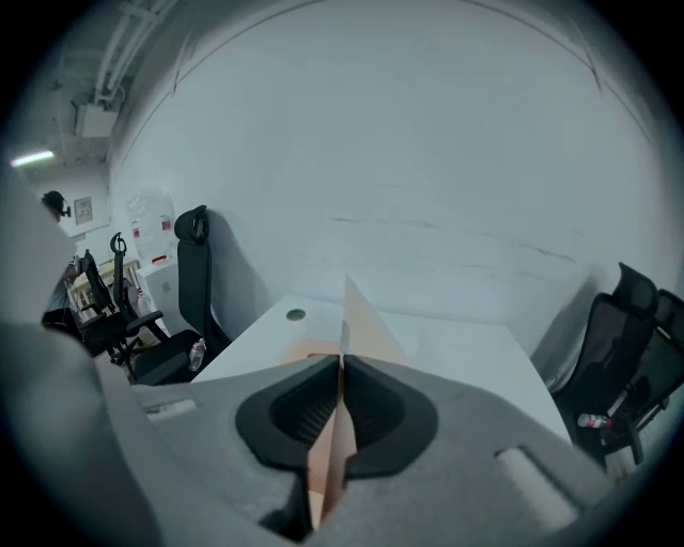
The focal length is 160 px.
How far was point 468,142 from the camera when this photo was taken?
0.314 meters

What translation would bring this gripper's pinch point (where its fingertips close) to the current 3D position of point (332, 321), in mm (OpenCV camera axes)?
(-26, 104, 405)

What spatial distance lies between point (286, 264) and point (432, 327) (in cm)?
57.2

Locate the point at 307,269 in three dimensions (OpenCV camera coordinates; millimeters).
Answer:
(-134, -12, 595)

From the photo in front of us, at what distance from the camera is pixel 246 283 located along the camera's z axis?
71.2 cm

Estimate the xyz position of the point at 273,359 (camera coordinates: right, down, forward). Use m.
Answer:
(-0.179, 0.222, 0.365)

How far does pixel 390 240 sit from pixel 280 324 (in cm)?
43.6

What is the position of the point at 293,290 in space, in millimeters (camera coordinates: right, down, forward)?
(-205, 71, 645)

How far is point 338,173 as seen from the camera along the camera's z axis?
44.6 cm

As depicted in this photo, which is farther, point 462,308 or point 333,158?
point 462,308

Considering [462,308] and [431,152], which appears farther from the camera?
[462,308]

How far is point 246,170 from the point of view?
0.507m

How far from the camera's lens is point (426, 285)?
50.0 cm

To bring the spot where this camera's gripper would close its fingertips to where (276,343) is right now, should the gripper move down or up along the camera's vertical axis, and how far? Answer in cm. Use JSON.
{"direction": "down", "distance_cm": 14.6}

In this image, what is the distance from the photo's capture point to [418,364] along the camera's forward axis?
1.179ft

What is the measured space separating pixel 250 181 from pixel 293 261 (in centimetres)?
35.7

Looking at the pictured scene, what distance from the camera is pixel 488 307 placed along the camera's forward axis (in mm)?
460

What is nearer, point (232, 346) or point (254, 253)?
point (232, 346)

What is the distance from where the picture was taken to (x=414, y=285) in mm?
511

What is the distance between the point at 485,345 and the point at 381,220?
51.6cm

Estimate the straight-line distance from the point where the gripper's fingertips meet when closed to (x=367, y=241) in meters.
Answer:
0.432

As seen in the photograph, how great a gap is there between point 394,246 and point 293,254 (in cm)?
36.2

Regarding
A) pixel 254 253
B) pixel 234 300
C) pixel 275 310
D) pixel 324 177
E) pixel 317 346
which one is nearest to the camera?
pixel 317 346

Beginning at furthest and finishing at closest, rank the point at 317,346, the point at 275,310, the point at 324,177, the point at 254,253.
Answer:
the point at 254,253 > the point at 275,310 > the point at 324,177 > the point at 317,346

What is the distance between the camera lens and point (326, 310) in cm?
56.3

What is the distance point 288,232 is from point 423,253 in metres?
0.468

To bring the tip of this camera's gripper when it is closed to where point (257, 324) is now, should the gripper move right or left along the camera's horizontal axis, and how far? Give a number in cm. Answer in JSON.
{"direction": "left", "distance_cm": 27.2}
